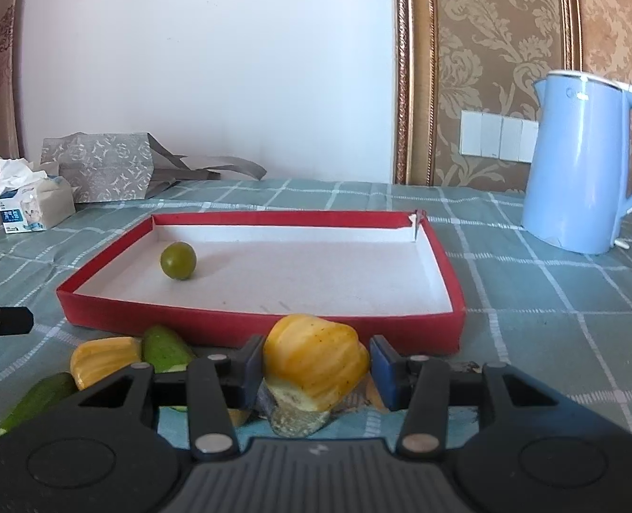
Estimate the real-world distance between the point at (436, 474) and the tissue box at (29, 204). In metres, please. About 0.643 m, straight-line.
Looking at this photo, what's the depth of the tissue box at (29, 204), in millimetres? It's about 438 mm away.
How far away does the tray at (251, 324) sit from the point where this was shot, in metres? That's 0.217 m.
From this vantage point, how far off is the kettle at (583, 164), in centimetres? Estimated at 34.0 cm.
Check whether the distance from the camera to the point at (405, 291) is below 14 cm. No.
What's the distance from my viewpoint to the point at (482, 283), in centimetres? 31.0 cm or so.
